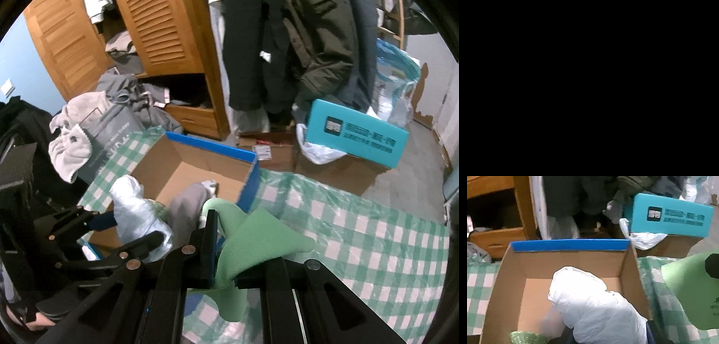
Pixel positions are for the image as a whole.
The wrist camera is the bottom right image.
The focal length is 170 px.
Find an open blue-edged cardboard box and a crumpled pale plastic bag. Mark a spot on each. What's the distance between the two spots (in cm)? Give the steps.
Open blue-edged cardboard box: at (569, 246), depth ~ 29.3 cm
Crumpled pale plastic bag: at (603, 314), depth ~ 9.3 cm
Offset in the image plane ~ 10.4 cm
Depth offset = 29.3 - 9.3 = 20.0 cm
Distance = sqrt(offset in the image plane**2 + depth offset**2) = sqrt(10.4**2 + 20.0**2) = 22.5 cm
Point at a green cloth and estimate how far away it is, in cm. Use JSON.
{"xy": [708, 292], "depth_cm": 13.5}
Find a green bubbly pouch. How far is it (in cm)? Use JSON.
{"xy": [525, 342], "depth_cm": 25.6}
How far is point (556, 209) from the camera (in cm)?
51.8
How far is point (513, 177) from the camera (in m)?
0.48
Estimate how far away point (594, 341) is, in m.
0.09
